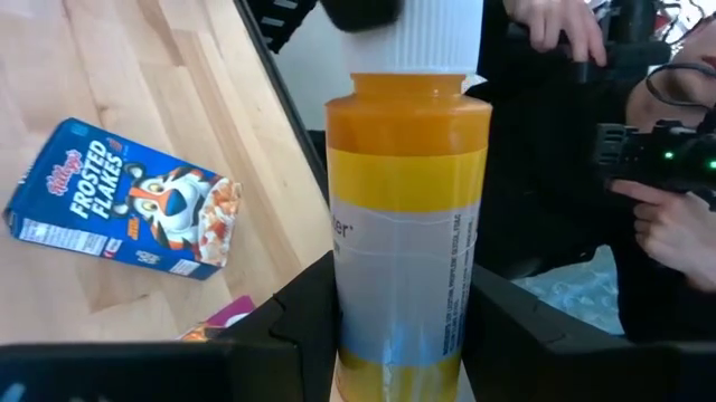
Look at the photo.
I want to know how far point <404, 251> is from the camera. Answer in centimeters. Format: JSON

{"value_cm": 6.9}

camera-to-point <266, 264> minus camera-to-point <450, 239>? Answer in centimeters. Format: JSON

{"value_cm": 25.8}

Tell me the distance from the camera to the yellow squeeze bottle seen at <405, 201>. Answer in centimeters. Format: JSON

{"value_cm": 6.6}

